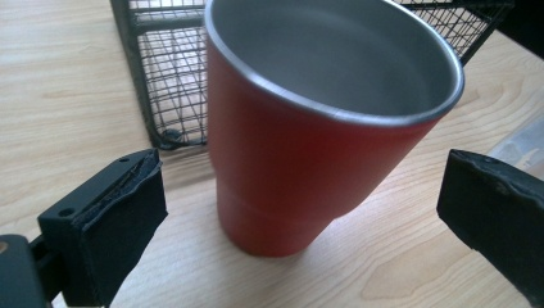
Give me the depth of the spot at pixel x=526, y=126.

The depth is 31.6 cm.

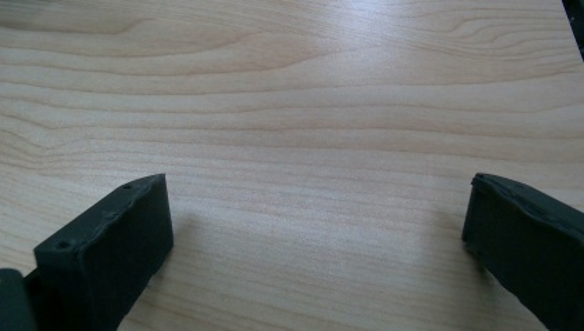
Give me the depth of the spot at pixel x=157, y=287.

The depth is 9.0 cm.

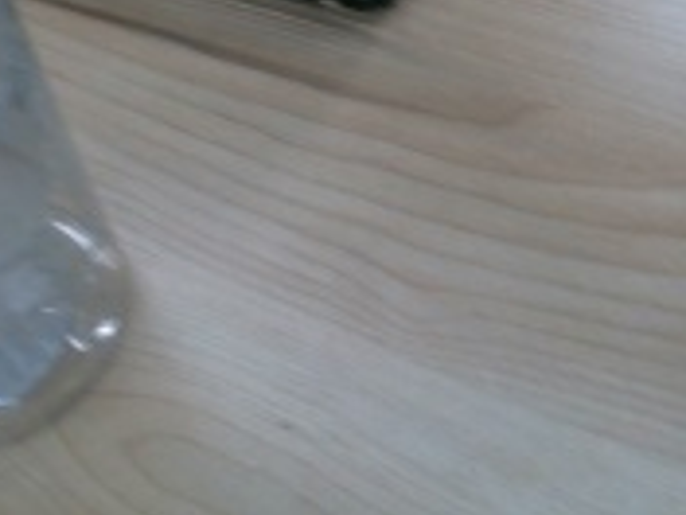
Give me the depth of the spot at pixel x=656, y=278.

The depth is 21.0 cm.

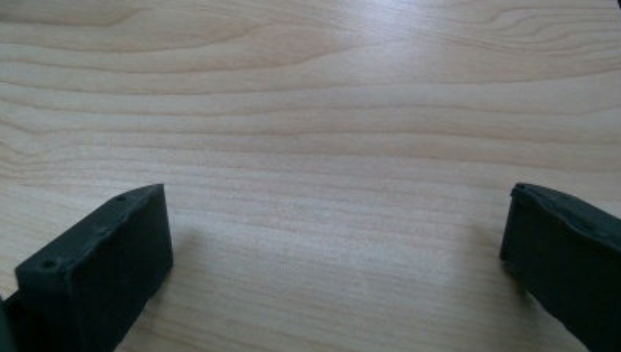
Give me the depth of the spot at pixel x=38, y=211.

The depth is 10.3 cm.

